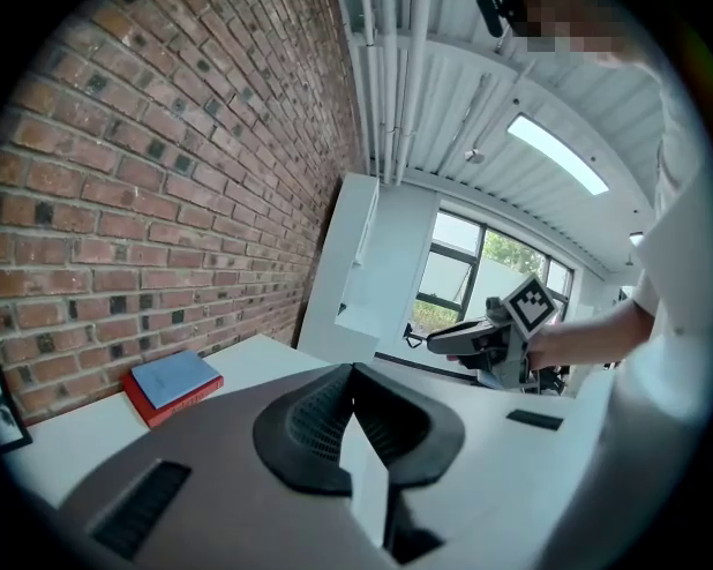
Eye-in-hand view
Prompt: Is the camera more than 1 metre away from the spot at [420, 147]?
Response: yes

Prompt: In this picture, how far from the camera is the spot at [434, 283]?
Response: The spot at [434, 283] sits about 2.83 metres away.

Prompt: Where along the depth axis is the spot at [460, 277], counting from the camera?
Response: Somewhere near 2.81 metres.

